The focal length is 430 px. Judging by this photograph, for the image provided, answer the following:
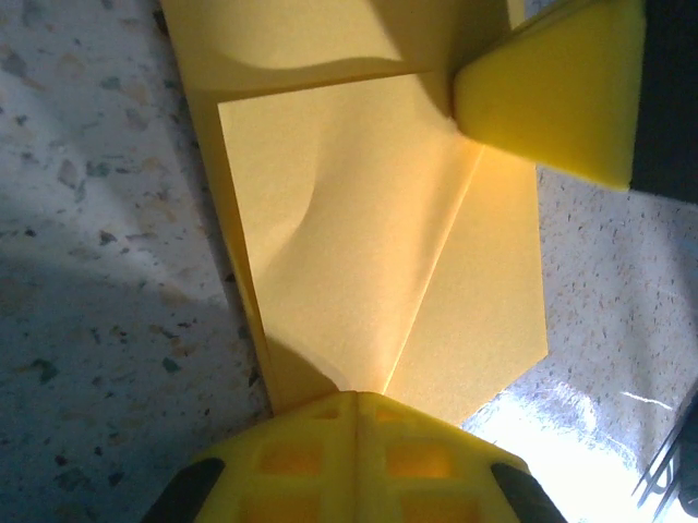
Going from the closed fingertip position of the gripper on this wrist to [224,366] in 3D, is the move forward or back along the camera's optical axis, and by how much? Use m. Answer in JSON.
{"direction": "back", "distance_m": 0.018}

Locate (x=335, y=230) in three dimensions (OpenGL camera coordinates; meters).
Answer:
(-0.003, 0.006, -0.082)

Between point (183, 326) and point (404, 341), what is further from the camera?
point (404, 341)

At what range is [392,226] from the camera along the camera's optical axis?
9.1 centimetres

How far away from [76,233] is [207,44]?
0.03 metres

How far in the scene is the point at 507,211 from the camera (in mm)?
118

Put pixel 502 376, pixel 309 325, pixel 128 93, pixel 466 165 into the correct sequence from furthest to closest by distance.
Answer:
pixel 502 376 → pixel 466 165 → pixel 309 325 → pixel 128 93

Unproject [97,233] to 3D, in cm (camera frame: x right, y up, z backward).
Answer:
(-3.6, 0.4, -6.1)

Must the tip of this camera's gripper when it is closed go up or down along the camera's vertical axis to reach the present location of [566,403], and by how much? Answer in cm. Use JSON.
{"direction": "down", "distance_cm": 2.0}

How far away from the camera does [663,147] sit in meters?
0.07

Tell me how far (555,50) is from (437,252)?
48mm

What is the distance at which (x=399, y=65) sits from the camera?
0.285ft

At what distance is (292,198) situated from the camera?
76 millimetres

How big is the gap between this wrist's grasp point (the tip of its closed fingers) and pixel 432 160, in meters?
0.06

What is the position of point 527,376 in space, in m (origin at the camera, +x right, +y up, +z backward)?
(0.059, -0.038, -0.139)

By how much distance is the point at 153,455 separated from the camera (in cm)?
7.0

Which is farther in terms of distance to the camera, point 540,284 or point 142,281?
point 540,284

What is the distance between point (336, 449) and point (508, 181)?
0.09 meters

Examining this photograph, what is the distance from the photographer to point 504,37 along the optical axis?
0.322 ft

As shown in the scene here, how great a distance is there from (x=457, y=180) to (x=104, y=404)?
0.280 ft

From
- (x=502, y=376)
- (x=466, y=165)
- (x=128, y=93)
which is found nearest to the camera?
(x=128, y=93)

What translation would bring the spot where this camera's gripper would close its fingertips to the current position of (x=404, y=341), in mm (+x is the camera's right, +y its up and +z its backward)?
(12, 15, -6)

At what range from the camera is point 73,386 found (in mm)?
62

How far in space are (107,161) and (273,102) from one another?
2.7 cm

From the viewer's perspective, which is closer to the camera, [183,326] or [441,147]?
[183,326]

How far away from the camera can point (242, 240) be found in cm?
7.3
